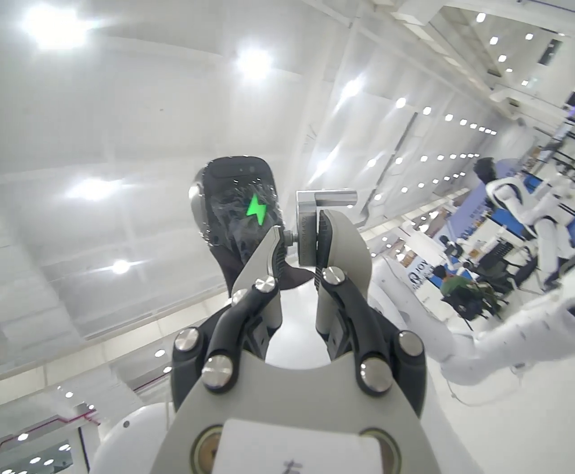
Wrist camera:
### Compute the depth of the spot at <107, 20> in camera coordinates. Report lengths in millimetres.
I'd estimate 2179 mm.

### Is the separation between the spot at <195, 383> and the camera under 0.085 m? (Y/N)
Y

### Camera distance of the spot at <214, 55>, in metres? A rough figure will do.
Depth: 2.90 m.

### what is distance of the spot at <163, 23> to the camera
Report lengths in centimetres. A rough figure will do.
Approximately 244 cm.

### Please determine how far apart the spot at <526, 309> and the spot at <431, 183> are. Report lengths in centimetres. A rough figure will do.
About 833 cm apart.

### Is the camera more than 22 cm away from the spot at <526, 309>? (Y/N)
Y

